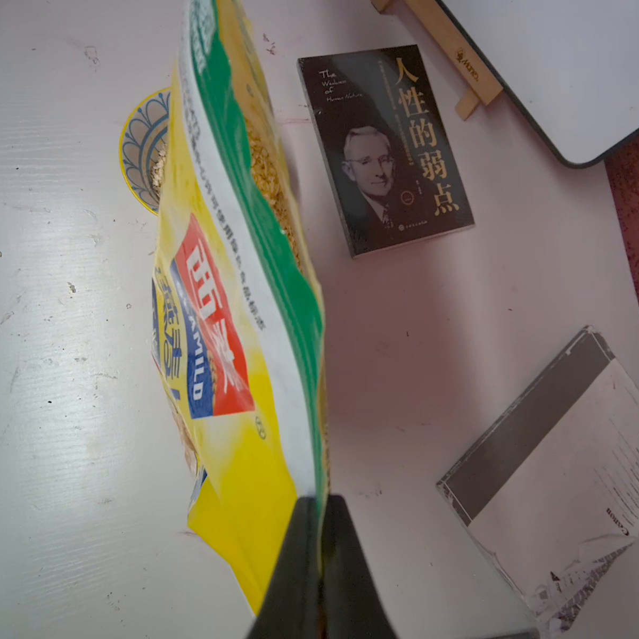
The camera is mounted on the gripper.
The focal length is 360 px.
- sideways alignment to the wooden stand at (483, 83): Right 6.8in
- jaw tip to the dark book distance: 14.0in
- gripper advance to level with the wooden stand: 14.9in
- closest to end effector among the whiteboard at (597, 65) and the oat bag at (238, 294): The oat bag
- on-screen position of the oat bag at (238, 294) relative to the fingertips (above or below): Above
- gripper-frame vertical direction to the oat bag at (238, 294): Up
